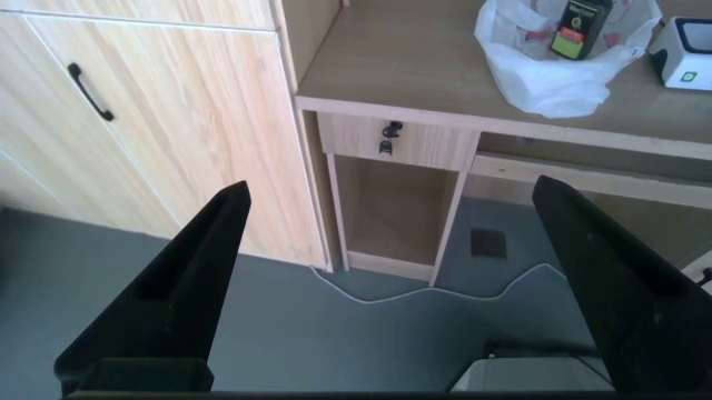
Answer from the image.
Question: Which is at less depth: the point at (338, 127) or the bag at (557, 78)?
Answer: The bag at (557, 78)

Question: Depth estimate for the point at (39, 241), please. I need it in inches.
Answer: Roughly 51.5 inches

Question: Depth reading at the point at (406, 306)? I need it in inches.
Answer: Roughly 45.0 inches

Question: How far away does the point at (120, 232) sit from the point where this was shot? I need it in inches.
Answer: Roughly 52.1 inches

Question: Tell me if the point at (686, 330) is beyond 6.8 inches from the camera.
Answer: Nope

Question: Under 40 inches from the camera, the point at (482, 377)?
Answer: Yep

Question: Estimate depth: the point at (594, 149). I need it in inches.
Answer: Roughly 26.7 inches

